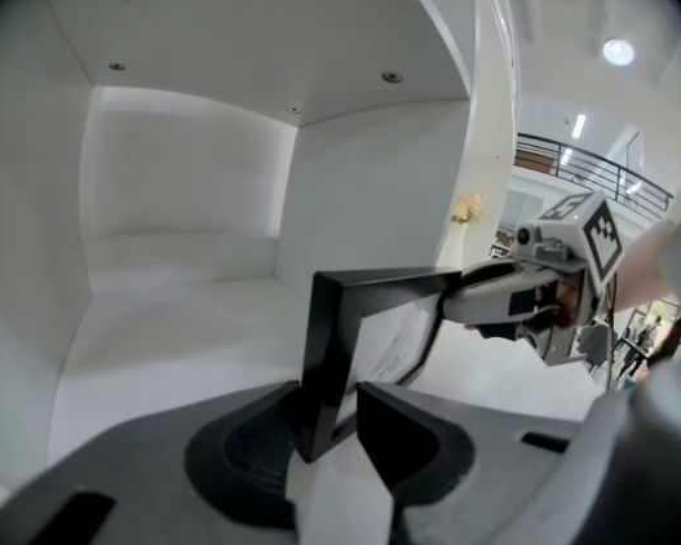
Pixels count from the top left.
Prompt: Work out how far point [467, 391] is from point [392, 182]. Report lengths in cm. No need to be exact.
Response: approx 22cm

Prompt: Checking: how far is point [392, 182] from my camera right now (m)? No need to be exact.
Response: 0.16m or so.

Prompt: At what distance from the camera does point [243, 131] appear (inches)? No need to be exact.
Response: Close to 9in.

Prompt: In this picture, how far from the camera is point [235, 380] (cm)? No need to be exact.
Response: It's 11cm away.

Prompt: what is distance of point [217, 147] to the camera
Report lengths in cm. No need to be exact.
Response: Its depth is about 21cm.

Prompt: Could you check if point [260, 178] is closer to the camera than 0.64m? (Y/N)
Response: Y

